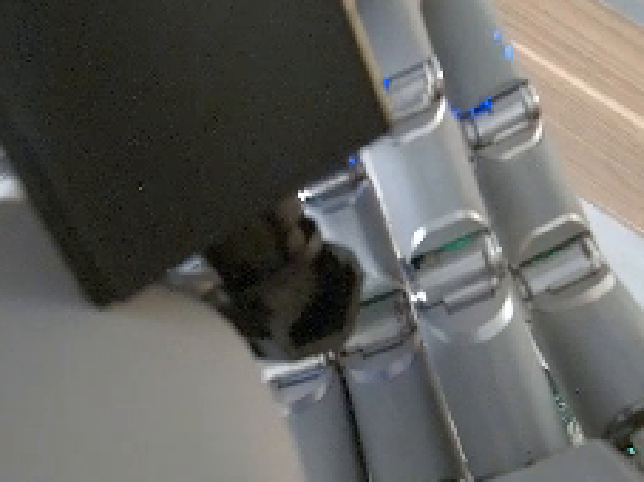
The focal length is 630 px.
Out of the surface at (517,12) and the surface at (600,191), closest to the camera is the surface at (517,12).
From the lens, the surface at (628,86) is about 46.7cm away.
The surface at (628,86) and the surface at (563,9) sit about 7.8cm from each other.
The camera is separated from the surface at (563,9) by 43.6cm.
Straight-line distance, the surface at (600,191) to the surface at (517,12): 23.5cm.
